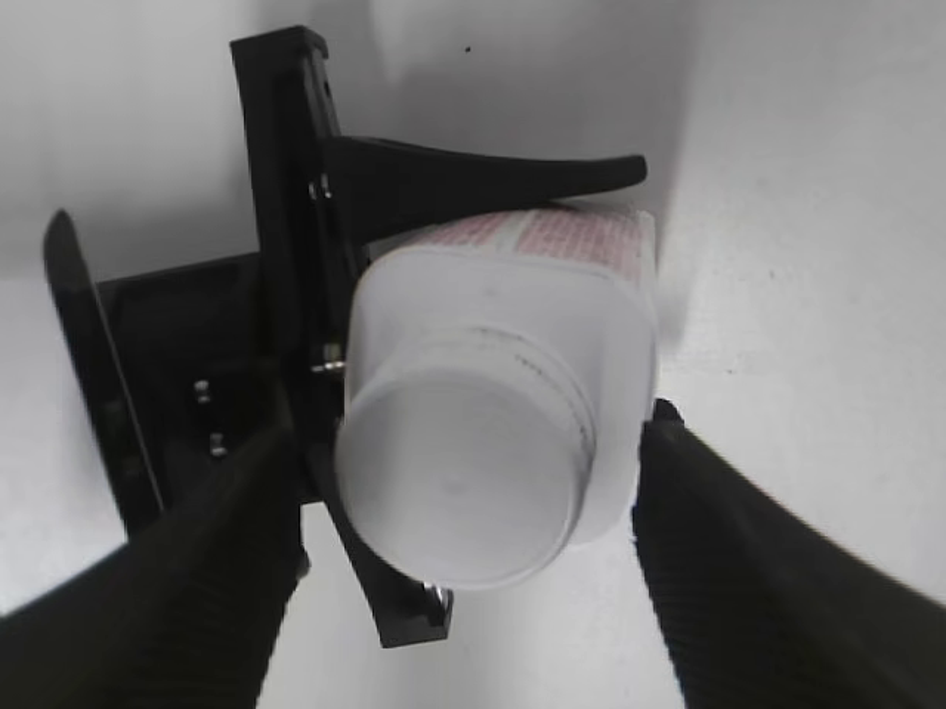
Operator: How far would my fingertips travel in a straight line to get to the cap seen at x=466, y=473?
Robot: 17 mm
